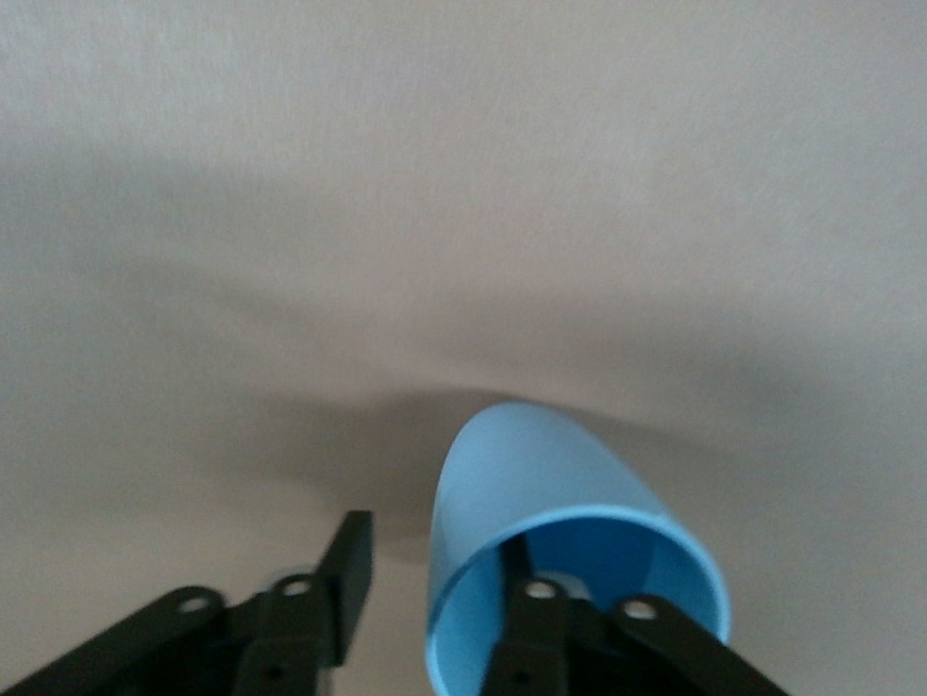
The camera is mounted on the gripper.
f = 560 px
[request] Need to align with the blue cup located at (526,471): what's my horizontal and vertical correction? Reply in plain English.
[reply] The alignment correction needed for the blue cup located at (526,471) in the gripper's own frame is 2.7 centimeters right and 2.9 centimeters up.
